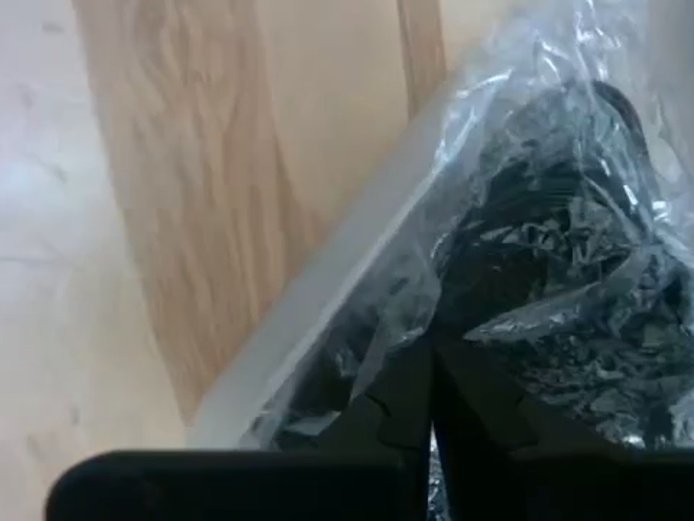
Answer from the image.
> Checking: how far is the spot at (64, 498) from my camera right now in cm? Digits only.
3.7
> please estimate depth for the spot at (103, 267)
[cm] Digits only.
13.9
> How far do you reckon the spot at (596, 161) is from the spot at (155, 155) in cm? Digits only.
13.0
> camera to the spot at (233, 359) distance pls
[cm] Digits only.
15.2
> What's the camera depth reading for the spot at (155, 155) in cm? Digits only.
13.9
